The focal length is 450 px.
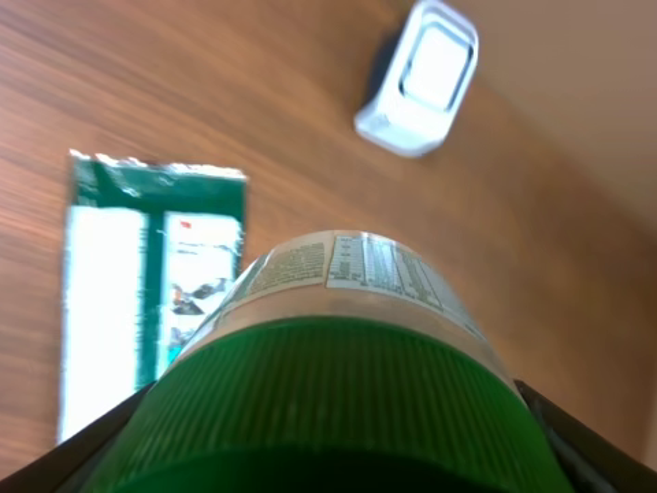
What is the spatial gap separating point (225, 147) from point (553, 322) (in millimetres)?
520

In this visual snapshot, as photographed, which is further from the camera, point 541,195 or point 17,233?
point 541,195

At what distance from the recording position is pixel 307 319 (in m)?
0.070

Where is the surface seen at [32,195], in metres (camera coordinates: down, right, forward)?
(-0.039, -0.226, 0.339)

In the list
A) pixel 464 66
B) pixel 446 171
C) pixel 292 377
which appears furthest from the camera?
pixel 446 171

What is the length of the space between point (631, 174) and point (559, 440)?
28.54 inches

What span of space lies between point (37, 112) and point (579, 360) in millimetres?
742

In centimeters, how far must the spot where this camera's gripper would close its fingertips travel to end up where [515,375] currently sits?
57.8

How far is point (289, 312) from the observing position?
7.3 centimetres

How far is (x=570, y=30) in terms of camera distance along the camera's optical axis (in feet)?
1.484

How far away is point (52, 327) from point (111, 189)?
0.384ft

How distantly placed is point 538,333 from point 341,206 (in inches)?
14.22

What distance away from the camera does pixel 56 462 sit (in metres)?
0.061

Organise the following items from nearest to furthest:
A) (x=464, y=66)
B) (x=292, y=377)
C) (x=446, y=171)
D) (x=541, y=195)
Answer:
(x=292, y=377) < (x=464, y=66) < (x=446, y=171) < (x=541, y=195)

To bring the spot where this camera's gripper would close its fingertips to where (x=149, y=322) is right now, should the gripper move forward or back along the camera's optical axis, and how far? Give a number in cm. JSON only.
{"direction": "forward", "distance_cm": 28.0}

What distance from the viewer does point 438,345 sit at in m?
0.070

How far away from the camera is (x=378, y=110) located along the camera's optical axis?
1.422 feet

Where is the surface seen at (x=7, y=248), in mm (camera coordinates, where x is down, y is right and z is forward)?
(1, -239, 331)

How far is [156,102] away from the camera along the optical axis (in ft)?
1.265

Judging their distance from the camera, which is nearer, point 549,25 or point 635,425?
point 549,25

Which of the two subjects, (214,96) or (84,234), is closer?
(84,234)

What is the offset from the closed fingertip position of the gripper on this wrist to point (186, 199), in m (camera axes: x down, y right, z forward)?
(-0.076, -0.125, 0.297)

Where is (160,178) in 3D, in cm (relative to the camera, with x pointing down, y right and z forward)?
(-5.8, -14.4, 38.4)

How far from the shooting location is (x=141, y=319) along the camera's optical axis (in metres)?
0.372

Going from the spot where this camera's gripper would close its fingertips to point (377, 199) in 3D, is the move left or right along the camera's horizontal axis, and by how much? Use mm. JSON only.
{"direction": "right", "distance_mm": 54}

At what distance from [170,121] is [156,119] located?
11mm

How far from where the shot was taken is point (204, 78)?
406 millimetres
